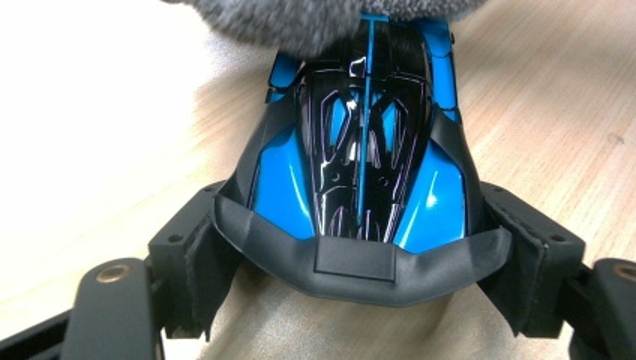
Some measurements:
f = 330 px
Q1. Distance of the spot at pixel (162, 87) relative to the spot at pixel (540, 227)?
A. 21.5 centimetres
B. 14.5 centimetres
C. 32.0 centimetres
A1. B

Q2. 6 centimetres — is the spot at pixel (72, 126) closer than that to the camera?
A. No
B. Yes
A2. A

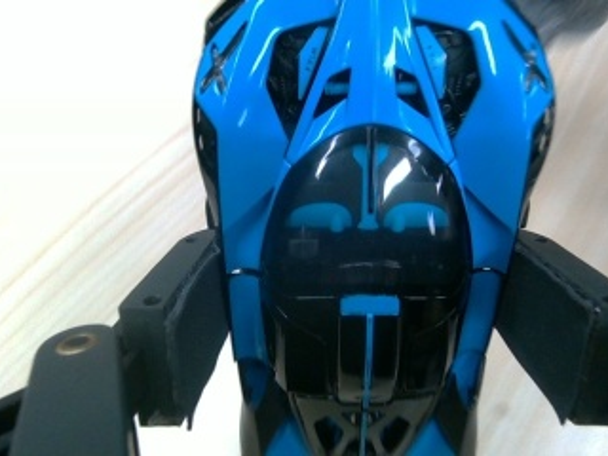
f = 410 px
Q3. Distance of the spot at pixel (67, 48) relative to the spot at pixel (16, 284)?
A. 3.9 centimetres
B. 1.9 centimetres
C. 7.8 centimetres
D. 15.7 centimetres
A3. D

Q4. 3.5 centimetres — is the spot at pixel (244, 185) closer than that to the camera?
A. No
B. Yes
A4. A

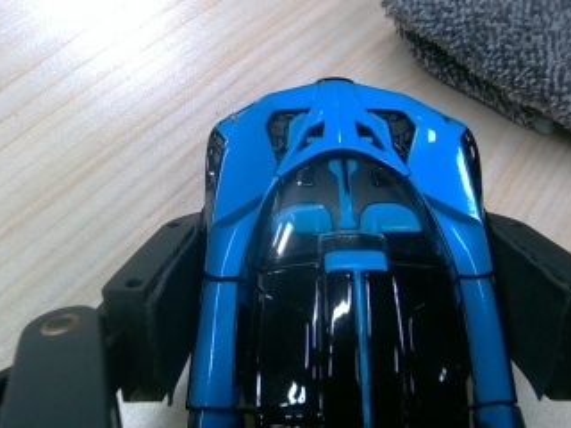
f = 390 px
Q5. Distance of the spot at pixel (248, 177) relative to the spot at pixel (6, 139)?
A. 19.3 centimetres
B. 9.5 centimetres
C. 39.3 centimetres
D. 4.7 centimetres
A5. B

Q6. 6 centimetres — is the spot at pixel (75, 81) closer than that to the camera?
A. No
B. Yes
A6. A

